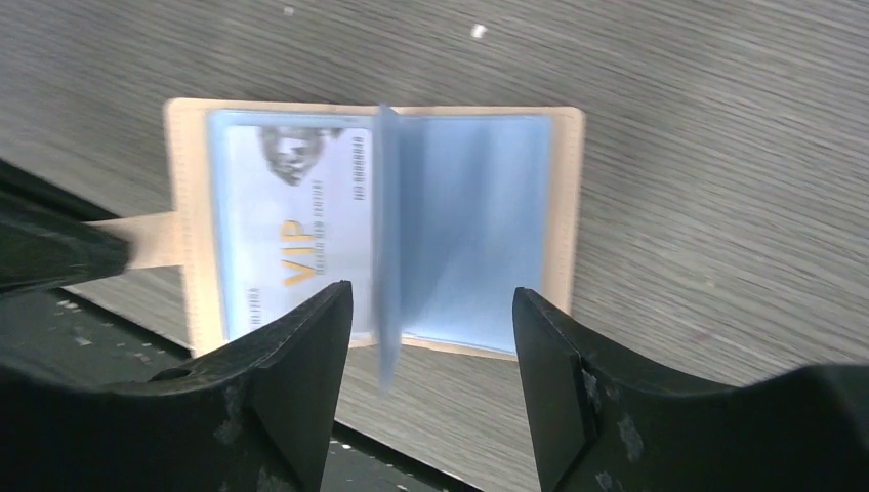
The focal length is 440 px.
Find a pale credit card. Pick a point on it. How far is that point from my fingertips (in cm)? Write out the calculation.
Where the fingertips would meet: at (427, 298), depth ~ 14.9 cm
Pale credit card: at (294, 169), depth ~ 16.5 cm
Ahead = object depth - fingertip depth = 16.5 - 14.9 = 1.6 cm
Right of the fingertips ~ -5.0 cm
Down from the fingertips ~ -4.6 cm
Total distance = sqrt(ahead**2 + right**2 + down**2) = sqrt(1.6**2 + (-5.0)**2 + (-4.6)**2) = 7.0 cm
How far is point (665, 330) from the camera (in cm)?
18.0
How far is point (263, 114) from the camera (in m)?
0.161
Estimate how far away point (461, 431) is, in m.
0.208
